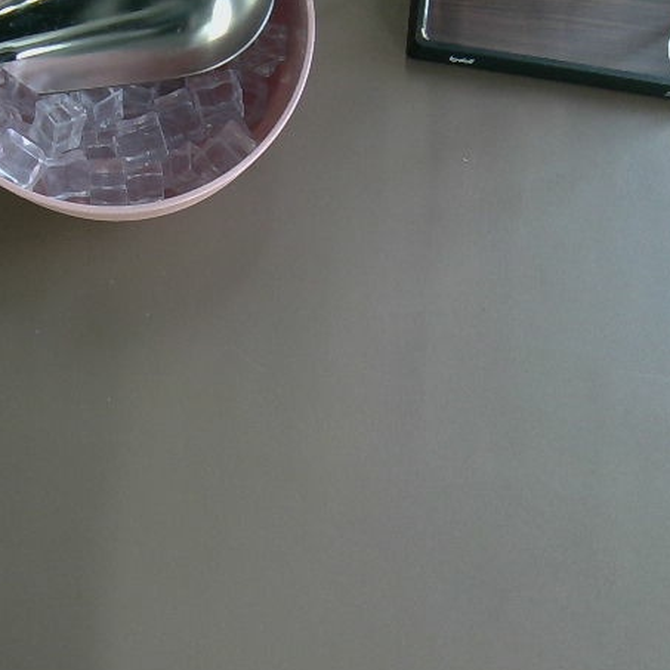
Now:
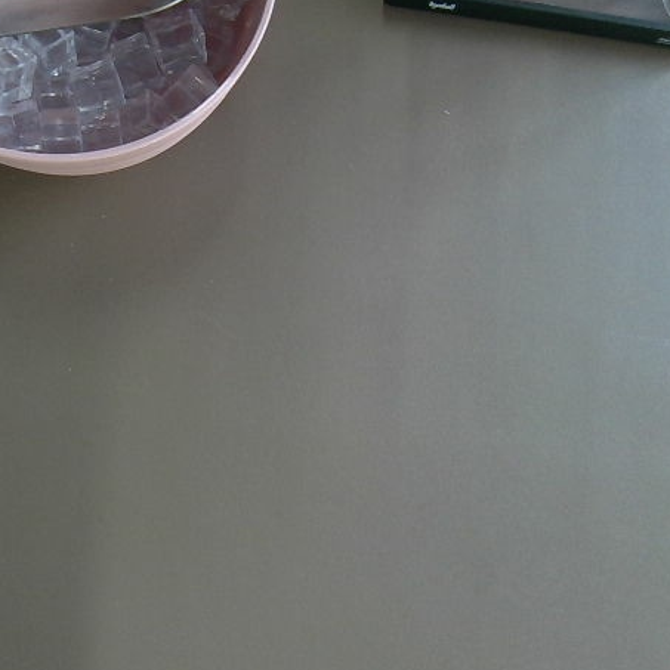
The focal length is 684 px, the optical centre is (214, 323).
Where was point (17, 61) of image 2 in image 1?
[68, 115]
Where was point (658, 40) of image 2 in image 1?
[666, 94]
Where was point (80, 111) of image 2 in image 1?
[126, 161]
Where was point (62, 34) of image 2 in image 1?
[112, 92]
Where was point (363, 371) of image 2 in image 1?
[383, 404]
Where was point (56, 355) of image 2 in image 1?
[96, 385]
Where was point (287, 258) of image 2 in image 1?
[313, 296]
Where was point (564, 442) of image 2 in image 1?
[573, 474]
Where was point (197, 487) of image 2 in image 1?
[227, 512]
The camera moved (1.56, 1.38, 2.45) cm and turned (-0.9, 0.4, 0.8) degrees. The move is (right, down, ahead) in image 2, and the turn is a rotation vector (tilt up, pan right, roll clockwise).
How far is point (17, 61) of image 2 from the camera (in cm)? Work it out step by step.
Match in image 1: (68, 115)
Lens distortion: small
Corrected for the turn = (68, 115) rotated by (0.9, -0.4, -0.8) degrees = (59, 105)
Parallax in y = 105 - 61 = 44 px
Pixels from centre = 105 - 323 = -218 px
Depth = (focal length · move down - pixels from centre · move ahead) / parallax = (684 · 1.38 - (-218) · 2.45) / 44 = (943.92 - (-534.1)) / 44 = 1478.02 / 44 = 33.6 cm
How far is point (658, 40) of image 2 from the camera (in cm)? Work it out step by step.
Match in image 1: (666, 94)
Lens distortion: small
Corrected for the turn = (666, 94) rotated by (0.9, -0.4, -0.8) degrees = (658, 77)
Parallax in y = 77 - 40 = 37 px
Pixels from centre = 77 - 323 = -246 px
Depth = (focal length · move down - pixels from centre · move ahead) / parallax = (684 · 1.38 - (-246) · 2.45) / 37 = (943.92 - (-602.7)) / 37 = 1546.62 / 37 = 41.8 cm
